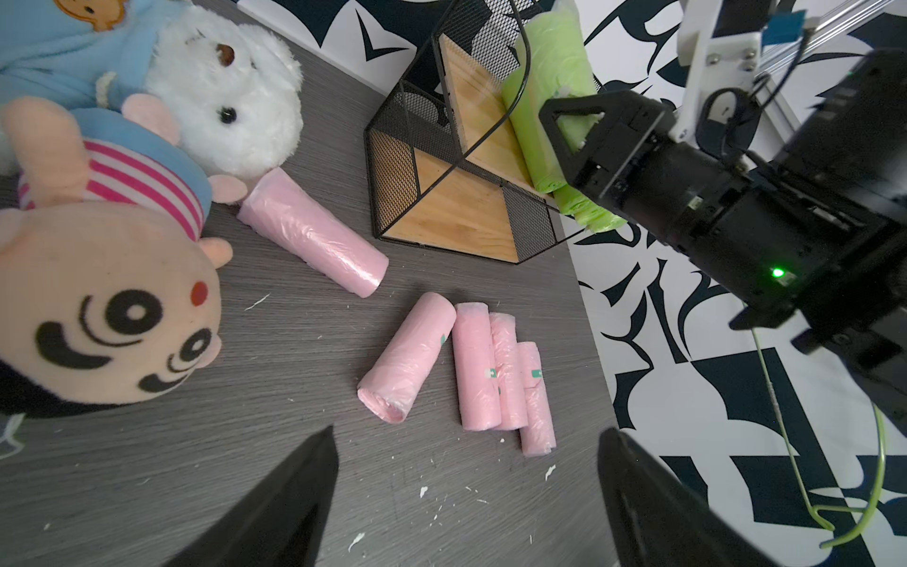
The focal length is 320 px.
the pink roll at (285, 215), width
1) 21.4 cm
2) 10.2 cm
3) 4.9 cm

3

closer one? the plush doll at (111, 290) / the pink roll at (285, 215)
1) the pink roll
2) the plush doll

2

